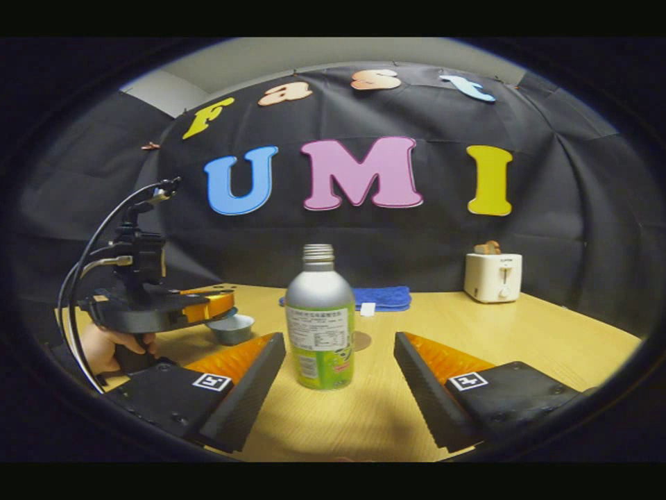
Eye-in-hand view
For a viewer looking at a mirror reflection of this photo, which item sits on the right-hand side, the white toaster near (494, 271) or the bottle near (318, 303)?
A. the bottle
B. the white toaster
A
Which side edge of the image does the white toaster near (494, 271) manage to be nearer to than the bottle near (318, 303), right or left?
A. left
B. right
B
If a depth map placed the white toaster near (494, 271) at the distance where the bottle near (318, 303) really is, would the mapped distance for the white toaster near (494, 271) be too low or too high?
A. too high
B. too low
B
